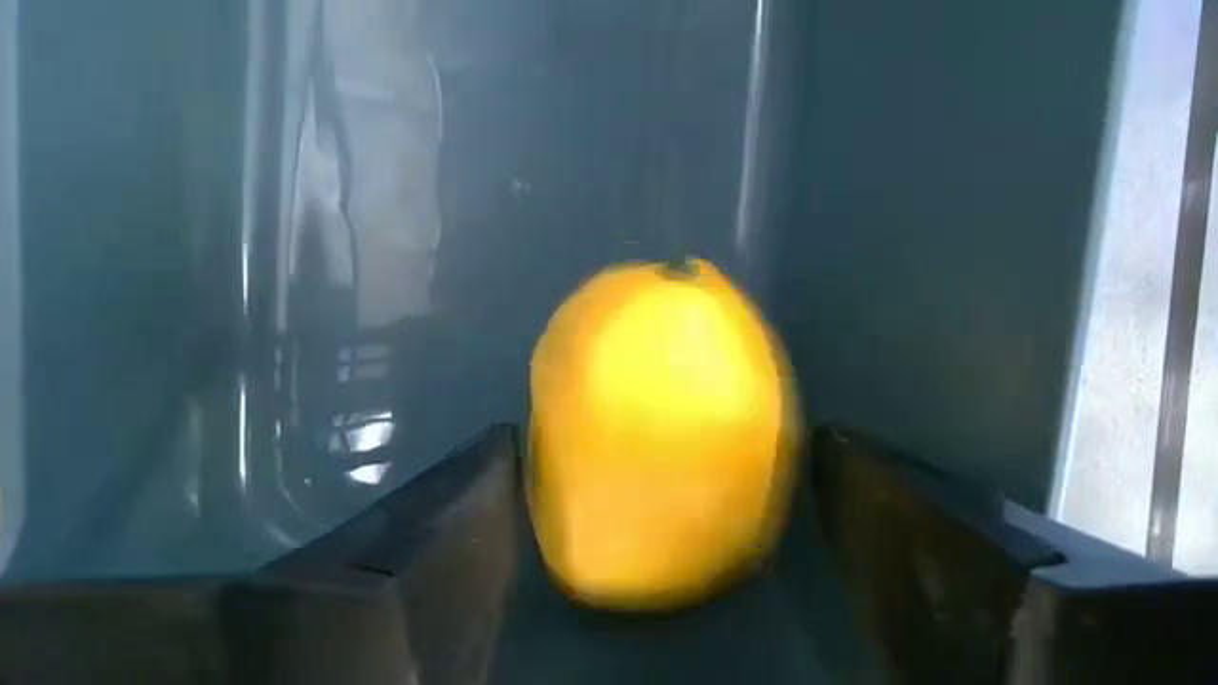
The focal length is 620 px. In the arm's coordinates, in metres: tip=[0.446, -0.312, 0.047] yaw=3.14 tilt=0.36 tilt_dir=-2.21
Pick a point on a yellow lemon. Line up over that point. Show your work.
Yellow lemon: pixel (663, 436)
Where the gripper would land: (681, 450)
Error right in the image ≈ -0.006 m
Error up in the image ≈ 0.005 m
Image right, in the arm's axes = (cos(yaw), sin(yaw)) = (cos(3.14), sin(3.14)) = (-1.000, 0.002)
Image up, in the arm's axes = (-sin(yaw), cos(yaw)) = (-0.002, -1.000)
Move = error right × image right + error up × image up = -0.006 × (-1.000, 0.002) + 0.005 × (-0.002, -1.000) = (0.006, -0.005) m
New position = tip + move = (0.446, -0.312) + (0.006, -0.005) = (0.452, -0.317) m
Distance to move = √(0.006² + (-0.005)²) = 0.008 m
Lined up already (within 0.02 m)? 0.008 < 0.02, so yes
